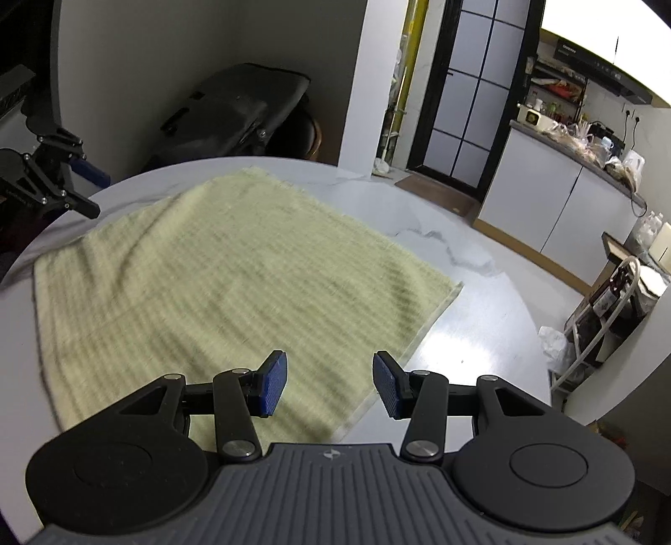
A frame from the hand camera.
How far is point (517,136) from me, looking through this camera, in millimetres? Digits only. 1416
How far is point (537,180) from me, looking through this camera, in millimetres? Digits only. 1474
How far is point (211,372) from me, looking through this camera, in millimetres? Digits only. 180
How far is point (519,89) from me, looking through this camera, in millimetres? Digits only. 1566
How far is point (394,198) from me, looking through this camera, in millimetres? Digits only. 417
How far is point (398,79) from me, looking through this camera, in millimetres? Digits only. 1911
